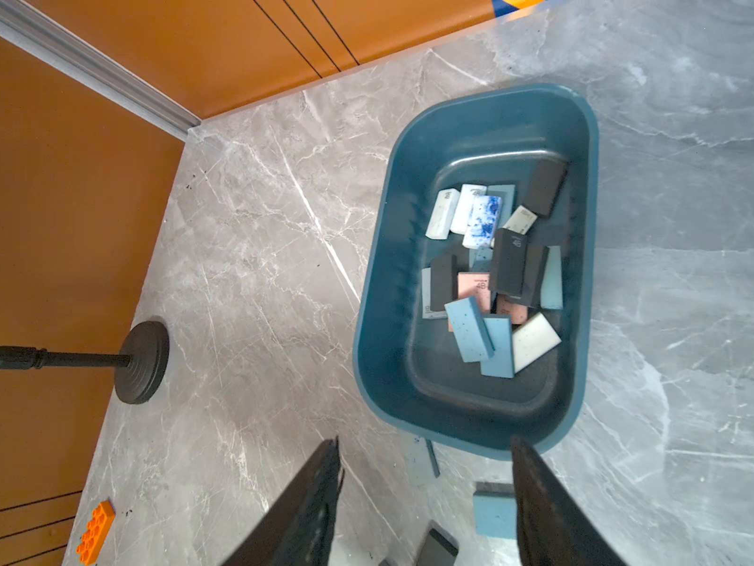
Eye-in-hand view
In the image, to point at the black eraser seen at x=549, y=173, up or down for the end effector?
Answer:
Move up in the image.
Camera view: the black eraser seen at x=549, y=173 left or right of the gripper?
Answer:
It's right for the black eraser seen at x=549, y=173.
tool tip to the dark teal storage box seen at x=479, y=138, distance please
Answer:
It measures 26.5 cm.
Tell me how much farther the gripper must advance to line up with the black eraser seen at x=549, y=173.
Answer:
That'd be 21.6 cm.
